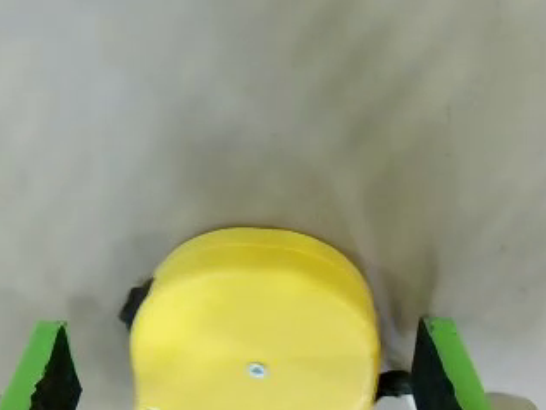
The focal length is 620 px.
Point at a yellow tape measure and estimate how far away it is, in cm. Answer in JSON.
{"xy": [257, 340], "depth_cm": 13.0}
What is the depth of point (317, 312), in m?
0.126
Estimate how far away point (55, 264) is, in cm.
15.5
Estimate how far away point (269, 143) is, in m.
0.136
